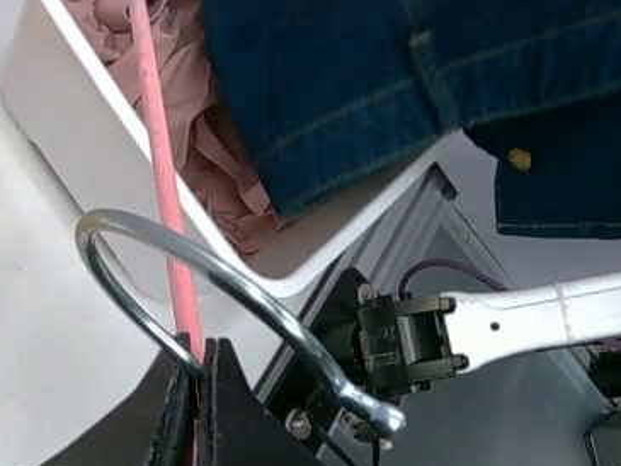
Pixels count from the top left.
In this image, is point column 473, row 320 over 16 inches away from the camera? yes
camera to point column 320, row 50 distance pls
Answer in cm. 43.1
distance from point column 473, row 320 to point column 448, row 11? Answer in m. 0.246
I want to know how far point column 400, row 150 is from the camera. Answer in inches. 17.3
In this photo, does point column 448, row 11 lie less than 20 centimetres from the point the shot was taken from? no
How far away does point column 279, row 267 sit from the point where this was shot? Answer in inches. 18.1
